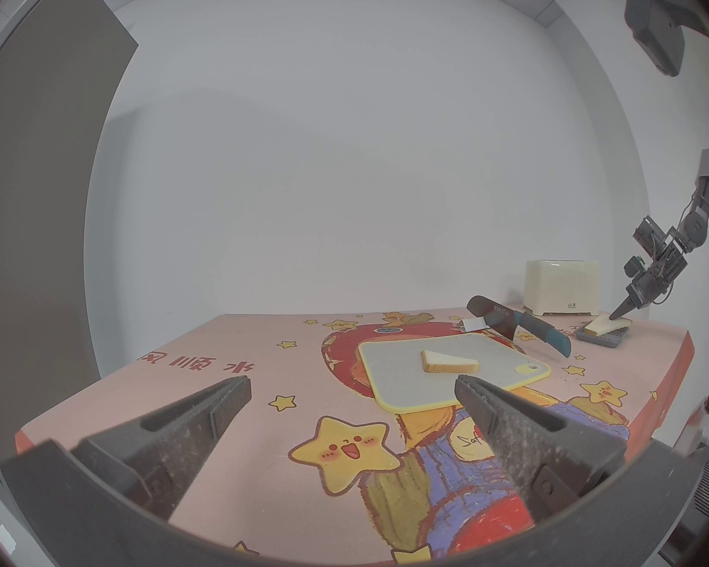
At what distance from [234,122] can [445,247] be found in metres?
0.794

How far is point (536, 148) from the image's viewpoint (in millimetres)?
703

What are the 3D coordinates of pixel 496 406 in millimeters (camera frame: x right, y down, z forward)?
(53, 46, 68)

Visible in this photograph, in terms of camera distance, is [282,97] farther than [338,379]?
Yes

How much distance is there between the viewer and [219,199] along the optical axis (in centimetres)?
57.0

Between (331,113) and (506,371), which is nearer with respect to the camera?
(506,371)

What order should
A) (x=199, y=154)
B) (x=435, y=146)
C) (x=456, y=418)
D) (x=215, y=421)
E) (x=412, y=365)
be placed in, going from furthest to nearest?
(x=435, y=146)
(x=199, y=154)
(x=412, y=365)
(x=456, y=418)
(x=215, y=421)

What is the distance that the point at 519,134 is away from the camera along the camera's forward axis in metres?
0.687

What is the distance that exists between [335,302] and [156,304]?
59.3cm

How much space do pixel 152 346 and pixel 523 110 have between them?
5.831ft

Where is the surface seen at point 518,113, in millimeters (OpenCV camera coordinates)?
(740, -745, 681)

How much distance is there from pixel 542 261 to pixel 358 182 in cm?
59.1

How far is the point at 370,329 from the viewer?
1.640ft

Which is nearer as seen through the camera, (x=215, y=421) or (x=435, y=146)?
(x=215, y=421)

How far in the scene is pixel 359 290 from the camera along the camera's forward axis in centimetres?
65.3

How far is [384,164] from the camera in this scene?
24.86 inches

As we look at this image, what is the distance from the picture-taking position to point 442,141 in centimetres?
64.9

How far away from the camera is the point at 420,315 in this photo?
616 mm

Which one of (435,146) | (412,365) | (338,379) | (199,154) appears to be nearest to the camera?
(338,379)

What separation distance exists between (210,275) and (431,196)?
28.73 inches

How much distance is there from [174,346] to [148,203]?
1.791 feet

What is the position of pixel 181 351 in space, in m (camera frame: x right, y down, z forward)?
(-0.307, 0.124, 0.321)

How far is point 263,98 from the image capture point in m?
0.548
